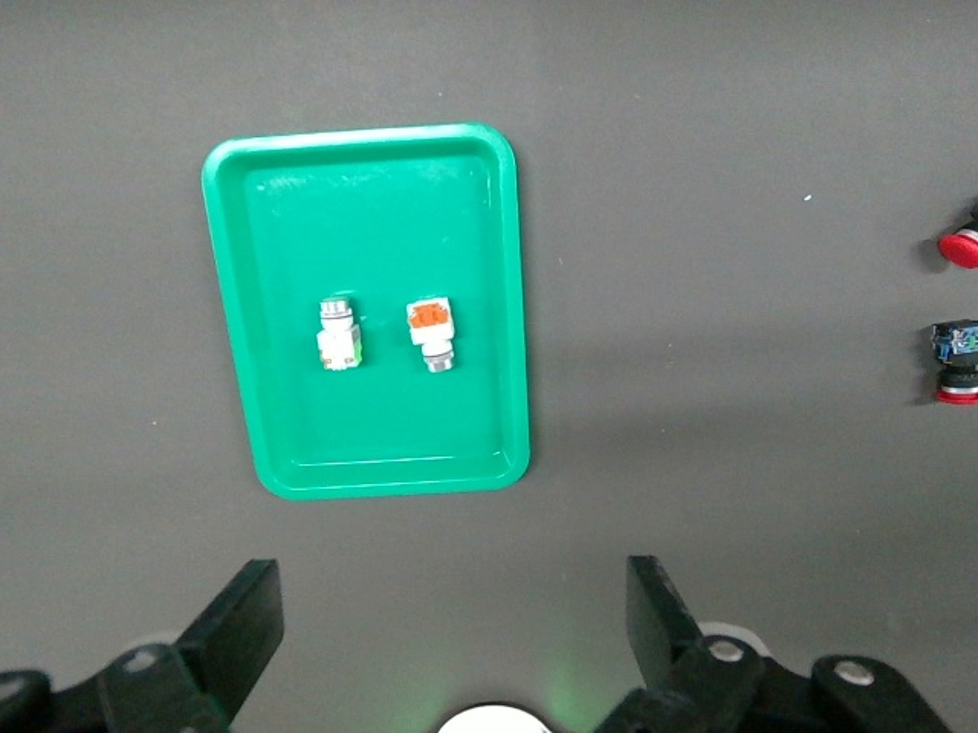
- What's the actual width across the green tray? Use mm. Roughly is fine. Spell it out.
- Two hundred sixty-one millimetres
